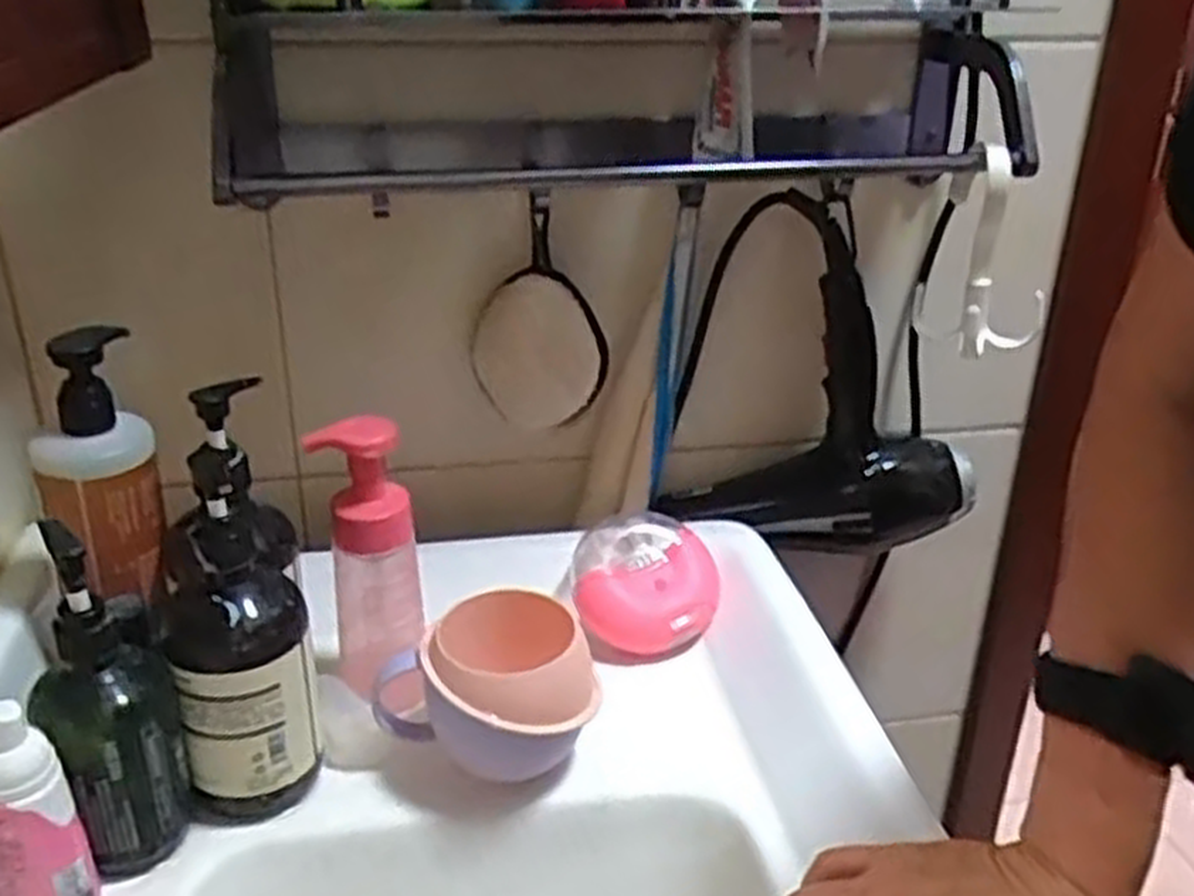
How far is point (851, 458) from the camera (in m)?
0.747
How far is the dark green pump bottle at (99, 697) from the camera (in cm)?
52.5
